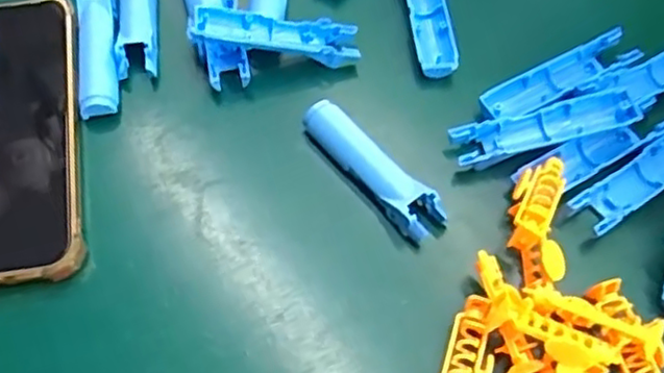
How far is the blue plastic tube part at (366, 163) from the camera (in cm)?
30.4
